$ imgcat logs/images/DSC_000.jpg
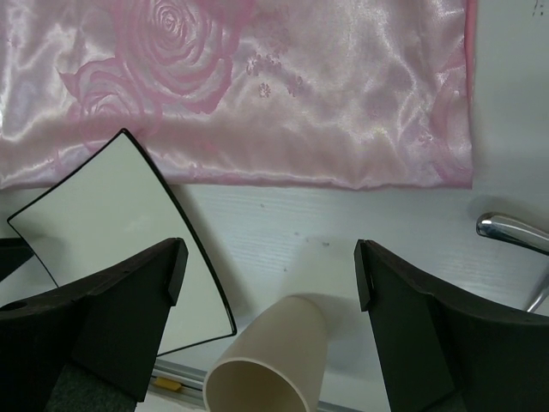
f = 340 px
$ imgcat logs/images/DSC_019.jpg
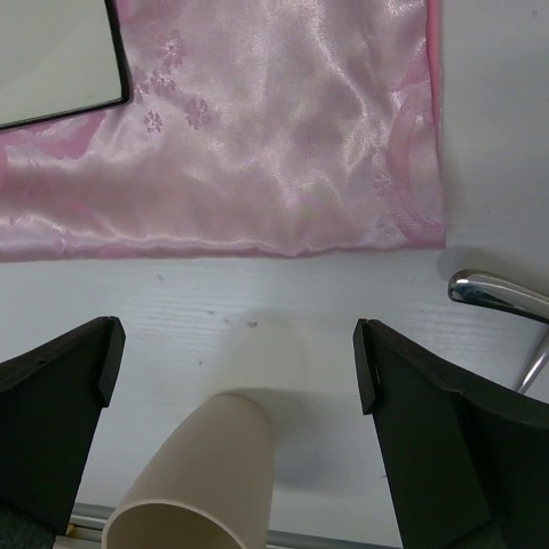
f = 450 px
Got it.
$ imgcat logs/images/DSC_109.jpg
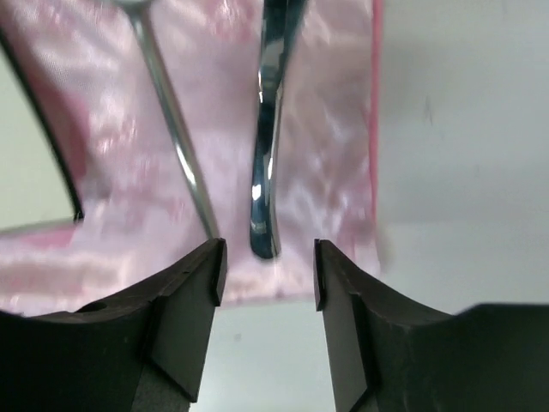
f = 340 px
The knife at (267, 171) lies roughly 5.4 cm from the fingertips.
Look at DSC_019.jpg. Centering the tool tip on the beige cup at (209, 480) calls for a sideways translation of 1.5 cm to the left.
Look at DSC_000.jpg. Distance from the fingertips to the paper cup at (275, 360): 9.4 cm.
